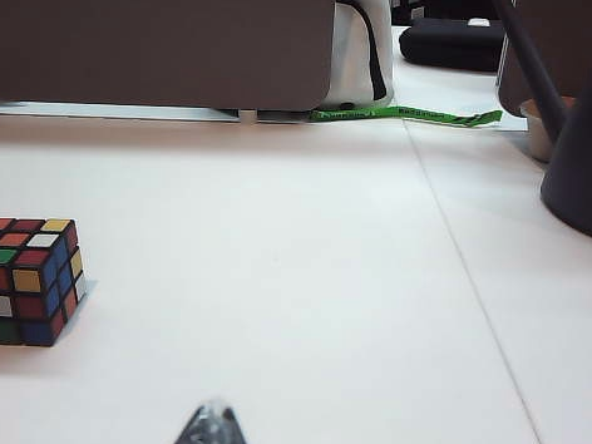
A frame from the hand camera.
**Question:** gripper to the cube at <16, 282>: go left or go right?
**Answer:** left

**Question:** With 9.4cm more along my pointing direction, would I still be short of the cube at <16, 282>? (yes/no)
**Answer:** yes

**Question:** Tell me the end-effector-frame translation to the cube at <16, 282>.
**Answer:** left: 14.2cm; down: 14.1cm; forward: 19.1cm

